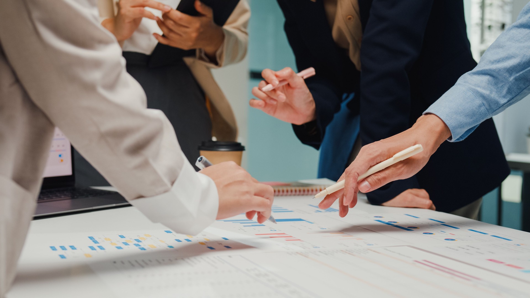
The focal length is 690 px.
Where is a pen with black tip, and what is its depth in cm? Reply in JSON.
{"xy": [206, 164], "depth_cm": 93.1}
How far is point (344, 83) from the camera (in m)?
1.267
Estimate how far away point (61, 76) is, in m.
0.607
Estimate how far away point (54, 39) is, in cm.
59.7
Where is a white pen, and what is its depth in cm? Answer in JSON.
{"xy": [376, 168], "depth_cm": 86.2}
